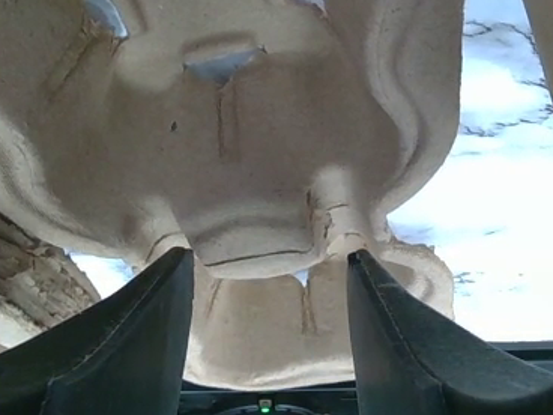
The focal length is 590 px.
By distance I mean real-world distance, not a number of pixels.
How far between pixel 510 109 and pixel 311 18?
0.073m

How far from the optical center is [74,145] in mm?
142

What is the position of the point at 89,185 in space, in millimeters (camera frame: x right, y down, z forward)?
(-46, -5, 146)

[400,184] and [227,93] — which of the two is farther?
[227,93]

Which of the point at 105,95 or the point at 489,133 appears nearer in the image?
the point at 105,95

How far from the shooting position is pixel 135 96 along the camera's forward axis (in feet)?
0.517

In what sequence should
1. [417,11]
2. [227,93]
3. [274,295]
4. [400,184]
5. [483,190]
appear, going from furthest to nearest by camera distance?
[483,190], [274,295], [227,93], [400,184], [417,11]

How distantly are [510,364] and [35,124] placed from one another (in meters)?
0.104

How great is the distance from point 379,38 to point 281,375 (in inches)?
4.27

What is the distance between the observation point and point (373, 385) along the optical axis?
0.095m

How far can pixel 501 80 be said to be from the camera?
0.168 m

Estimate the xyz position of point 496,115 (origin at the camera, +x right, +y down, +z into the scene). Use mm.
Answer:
(68, -29, 179)

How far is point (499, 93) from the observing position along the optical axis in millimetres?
172

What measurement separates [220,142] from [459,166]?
0.290 ft

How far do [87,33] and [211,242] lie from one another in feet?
0.199

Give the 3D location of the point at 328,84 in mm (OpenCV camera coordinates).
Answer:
(13, -31, 149)

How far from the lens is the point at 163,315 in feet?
0.354

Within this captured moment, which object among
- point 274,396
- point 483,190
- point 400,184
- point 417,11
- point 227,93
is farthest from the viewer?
point 274,396

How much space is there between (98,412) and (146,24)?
102 millimetres

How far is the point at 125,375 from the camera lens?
85 mm

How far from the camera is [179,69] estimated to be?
159 mm

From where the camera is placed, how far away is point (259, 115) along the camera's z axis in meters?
0.157

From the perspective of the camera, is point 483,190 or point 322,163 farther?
point 483,190
